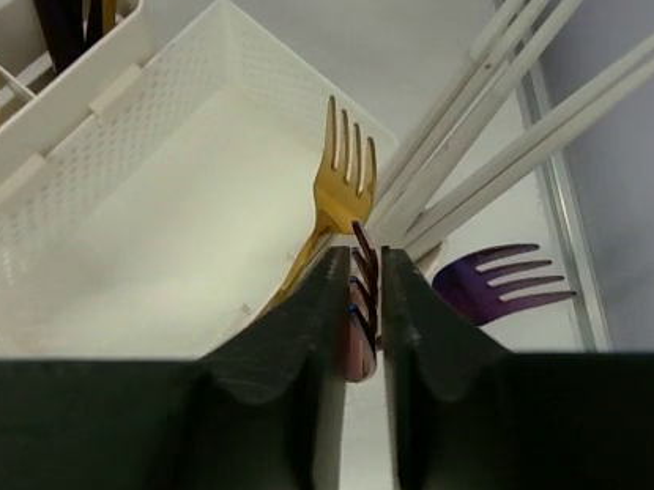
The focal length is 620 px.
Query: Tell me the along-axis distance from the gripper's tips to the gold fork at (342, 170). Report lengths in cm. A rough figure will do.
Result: 5
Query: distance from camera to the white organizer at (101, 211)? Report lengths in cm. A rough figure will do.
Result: 36
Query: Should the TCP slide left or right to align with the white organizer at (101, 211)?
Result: left
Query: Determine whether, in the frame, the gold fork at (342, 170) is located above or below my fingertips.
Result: above
